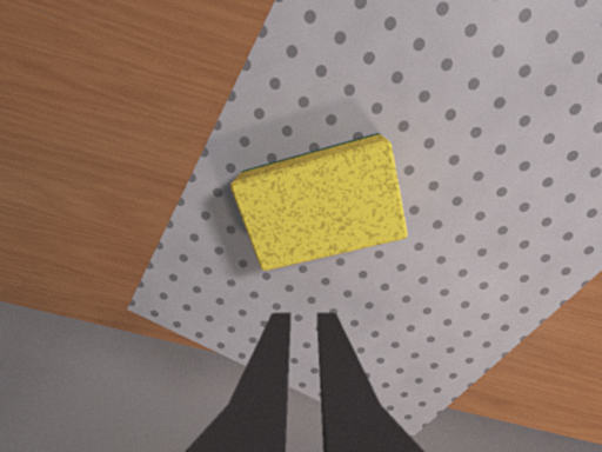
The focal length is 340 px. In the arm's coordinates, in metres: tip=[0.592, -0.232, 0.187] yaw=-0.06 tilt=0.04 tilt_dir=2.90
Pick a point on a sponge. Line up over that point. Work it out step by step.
Sponge: at (321, 203)
Where the gripper would land: (310, 200)
Gap right in the image ≈ 0.007 m
Gap up in the image ≈ -0.002 m
Image right, in the arm's axes = (cos(yaw), sin(yaw)) = (cos(-0.06), sin(-0.06)) = (0.998, -0.060)
Image up, in the arm's axes = (-sin(yaw), cos(yaw)) = (0.060, 0.998)
Move = gap right * image right + gap up * image up = 0.007 * (0.998, -0.060) + (-0.002) * (0.060, 0.998) = (0.007, -0.002) m
Goal = tip + move = (0.592, -0.232) + (0.007, -0.002) = (0.599, -0.234) m
Distance to move = sqrt(0.007^2 + (-0.002)^2) = 0.007 m
Lined up already (within 0.02 m)? 0.007 < 0.02, so yes
